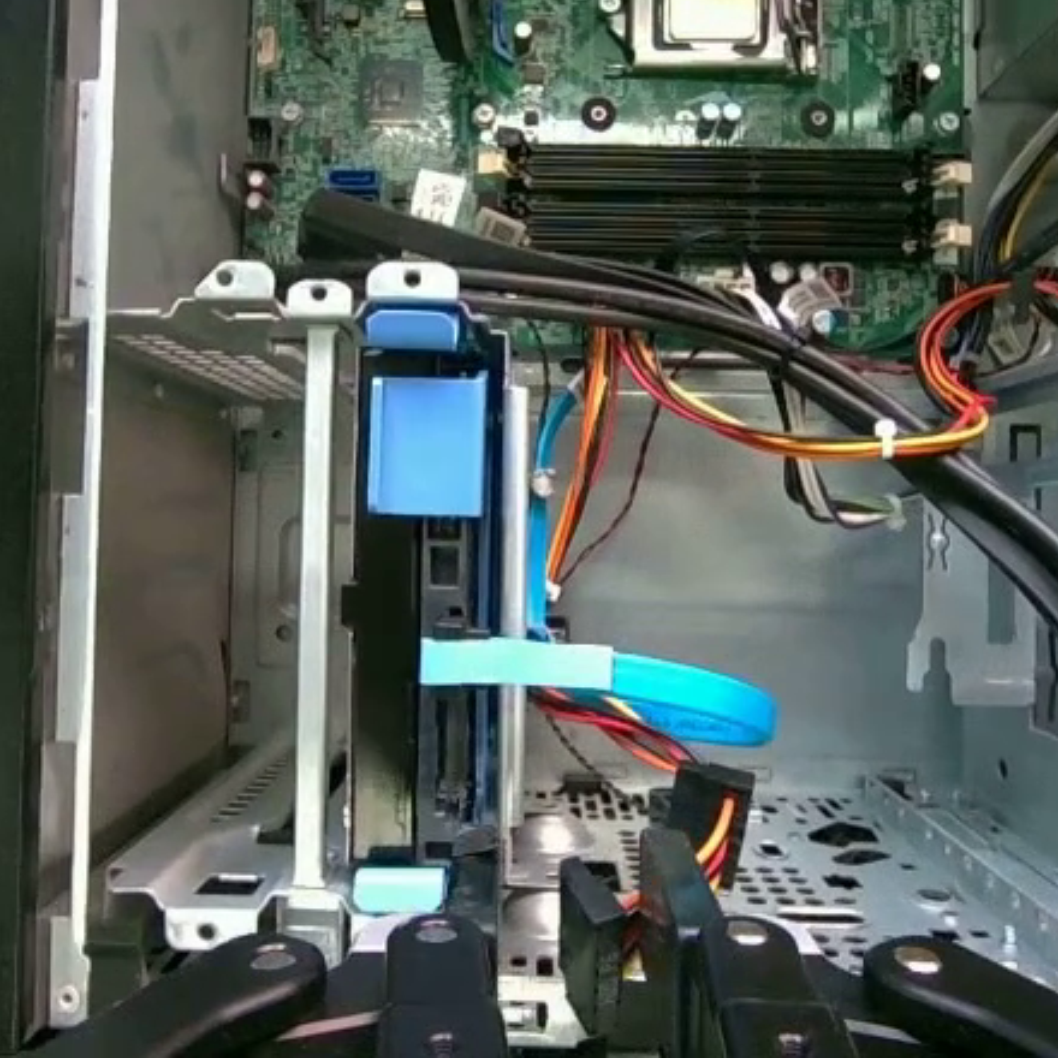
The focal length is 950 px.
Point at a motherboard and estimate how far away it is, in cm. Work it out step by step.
Location: (669, 85)
Edge pixels: (251, 127), (963, 127)
Size in the image = 963 − 251 = 712 px
True size ≈ 24.3 cm
Distance = focal length × true size ÷ size in the image = 950 × 24.3 ÷ 712 = 32.4 cm
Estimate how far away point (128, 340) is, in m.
0.21
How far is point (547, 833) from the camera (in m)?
0.26
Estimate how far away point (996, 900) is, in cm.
22.6
